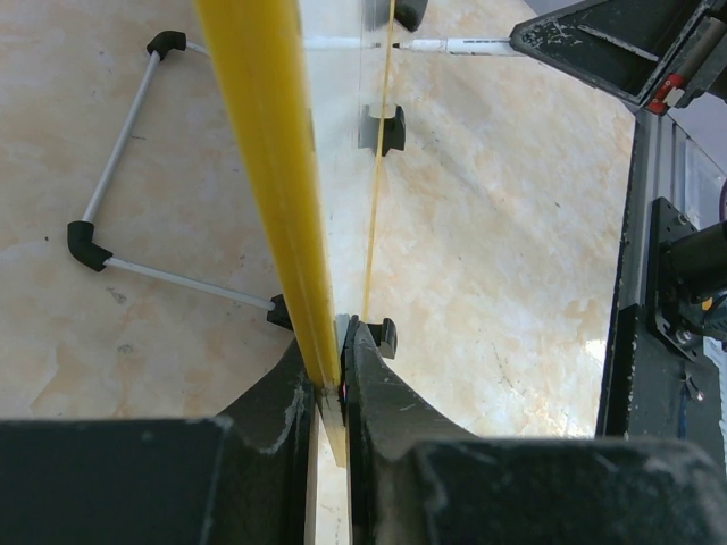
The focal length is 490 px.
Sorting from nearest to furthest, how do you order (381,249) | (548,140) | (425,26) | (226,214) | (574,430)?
(226,214) → (381,249) → (574,430) → (425,26) → (548,140)

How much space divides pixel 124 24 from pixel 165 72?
0.121 feet

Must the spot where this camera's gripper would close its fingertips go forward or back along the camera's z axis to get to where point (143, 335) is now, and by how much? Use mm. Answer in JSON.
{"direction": "forward", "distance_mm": 70}

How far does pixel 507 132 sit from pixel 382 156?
17.1cm

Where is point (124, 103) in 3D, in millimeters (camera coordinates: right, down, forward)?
(-131, -92, 259)

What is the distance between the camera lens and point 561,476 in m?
0.034

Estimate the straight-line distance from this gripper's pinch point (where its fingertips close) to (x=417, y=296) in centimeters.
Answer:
18.0

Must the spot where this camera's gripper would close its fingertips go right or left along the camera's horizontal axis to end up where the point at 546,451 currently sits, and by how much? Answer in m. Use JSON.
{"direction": "right", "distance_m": 0.023}

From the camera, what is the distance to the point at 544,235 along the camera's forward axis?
43.2cm

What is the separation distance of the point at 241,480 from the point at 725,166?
35.10 inches

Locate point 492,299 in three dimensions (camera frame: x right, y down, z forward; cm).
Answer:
(9.2, 1.9, 36.1)

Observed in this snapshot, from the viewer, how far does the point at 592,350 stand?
0.404 m

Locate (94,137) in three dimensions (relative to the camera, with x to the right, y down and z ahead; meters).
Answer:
(-0.138, -0.069, 0.242)

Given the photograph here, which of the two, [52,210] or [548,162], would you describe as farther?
[548,162]

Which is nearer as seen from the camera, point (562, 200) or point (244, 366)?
point (244, 366)

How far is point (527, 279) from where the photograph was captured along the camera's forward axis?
393 mm

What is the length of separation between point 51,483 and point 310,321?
0.055 m

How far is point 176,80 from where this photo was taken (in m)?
0.284

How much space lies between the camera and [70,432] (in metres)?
0.033

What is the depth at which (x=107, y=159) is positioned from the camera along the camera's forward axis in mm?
241

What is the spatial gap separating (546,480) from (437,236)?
0.327 metres

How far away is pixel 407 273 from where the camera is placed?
32.6cm

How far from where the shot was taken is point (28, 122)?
227 mm

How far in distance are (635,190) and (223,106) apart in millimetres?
476

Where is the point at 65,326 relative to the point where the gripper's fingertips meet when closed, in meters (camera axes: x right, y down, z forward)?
(-0.119, 0.004, 0.054)

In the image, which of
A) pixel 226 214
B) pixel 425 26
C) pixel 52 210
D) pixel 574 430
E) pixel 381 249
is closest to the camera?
pixel 52 210

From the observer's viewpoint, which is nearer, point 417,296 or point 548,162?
point 417,296
